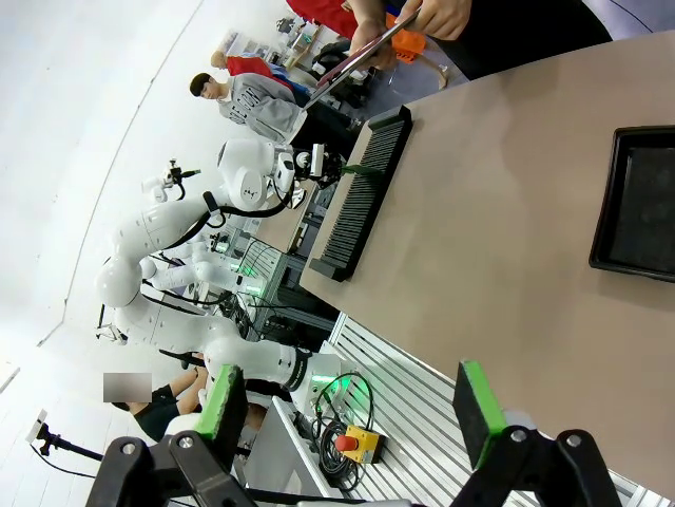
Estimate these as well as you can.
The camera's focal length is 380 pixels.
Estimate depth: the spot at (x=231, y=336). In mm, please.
Somewhere near 937 mm.
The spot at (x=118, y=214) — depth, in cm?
456.6 cm from the camera.
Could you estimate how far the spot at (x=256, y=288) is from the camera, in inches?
Maybe 84.7 in.
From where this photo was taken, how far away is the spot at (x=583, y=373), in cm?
35.6 cm, roughly.
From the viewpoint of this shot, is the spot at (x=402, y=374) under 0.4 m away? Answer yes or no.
No.
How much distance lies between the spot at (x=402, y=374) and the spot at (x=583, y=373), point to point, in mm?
I'd say 542 mm.
